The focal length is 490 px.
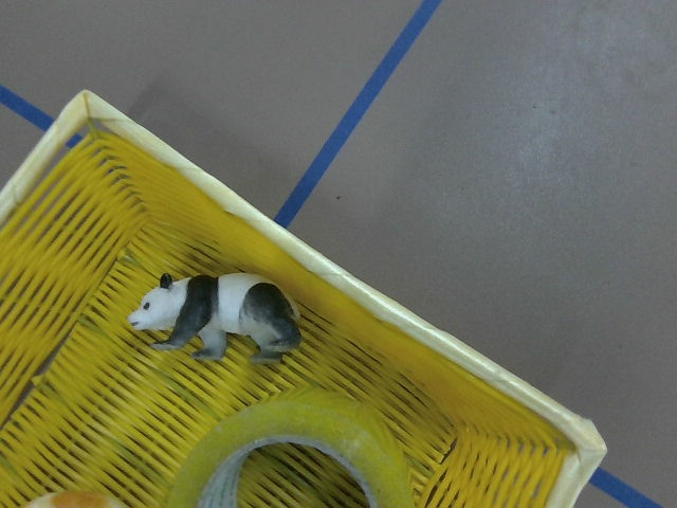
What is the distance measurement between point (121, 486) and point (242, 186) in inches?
7.15

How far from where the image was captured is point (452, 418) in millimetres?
255

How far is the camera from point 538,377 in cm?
27.2

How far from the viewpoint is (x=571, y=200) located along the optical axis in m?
0.286

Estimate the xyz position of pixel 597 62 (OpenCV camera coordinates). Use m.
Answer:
(0.158, -0.116, 0.297)

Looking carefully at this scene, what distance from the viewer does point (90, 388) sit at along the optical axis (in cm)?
27.4

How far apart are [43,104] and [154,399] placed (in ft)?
0.663

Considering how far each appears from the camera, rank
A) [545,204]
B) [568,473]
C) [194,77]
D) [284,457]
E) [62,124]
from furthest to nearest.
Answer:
[194,77], [545,204], [284,457], [62,124], [568,473]

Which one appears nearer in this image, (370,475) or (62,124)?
(370,475)

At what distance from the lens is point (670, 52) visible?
0.969 ft

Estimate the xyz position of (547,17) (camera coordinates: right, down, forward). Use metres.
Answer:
(0.130, -0.146, 0.303)

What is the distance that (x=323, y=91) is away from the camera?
304mm

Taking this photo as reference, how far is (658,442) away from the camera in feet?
0.867

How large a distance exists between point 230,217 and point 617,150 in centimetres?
22.8

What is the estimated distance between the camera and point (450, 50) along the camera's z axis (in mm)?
303

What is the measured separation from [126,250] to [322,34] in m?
0.179

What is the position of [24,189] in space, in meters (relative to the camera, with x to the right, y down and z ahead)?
(-0.152, -0.030, 0.236)

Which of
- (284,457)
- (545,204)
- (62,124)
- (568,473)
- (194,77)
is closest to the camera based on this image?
(568,473)

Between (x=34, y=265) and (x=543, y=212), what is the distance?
0.279 metres

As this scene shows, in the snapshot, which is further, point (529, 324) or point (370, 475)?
point (529, 324)

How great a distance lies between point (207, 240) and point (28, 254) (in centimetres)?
8.8

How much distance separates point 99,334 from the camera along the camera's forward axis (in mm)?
278

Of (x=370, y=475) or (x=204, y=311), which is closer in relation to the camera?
(x=370, y=475)
